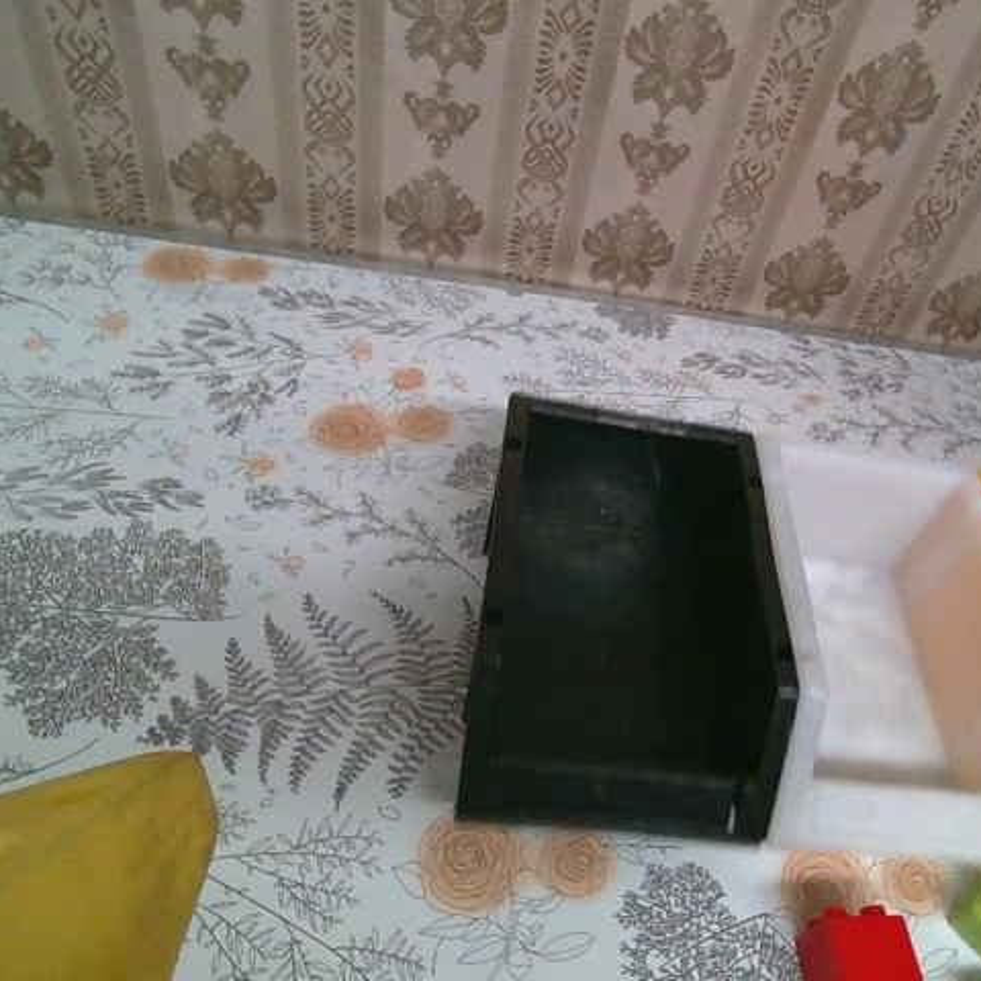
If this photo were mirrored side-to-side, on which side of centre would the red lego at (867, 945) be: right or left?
left

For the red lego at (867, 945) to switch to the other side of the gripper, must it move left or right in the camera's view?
left

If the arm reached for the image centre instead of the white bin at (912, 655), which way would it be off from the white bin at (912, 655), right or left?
left

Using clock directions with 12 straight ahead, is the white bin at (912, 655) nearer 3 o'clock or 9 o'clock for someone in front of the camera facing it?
9 o'clock

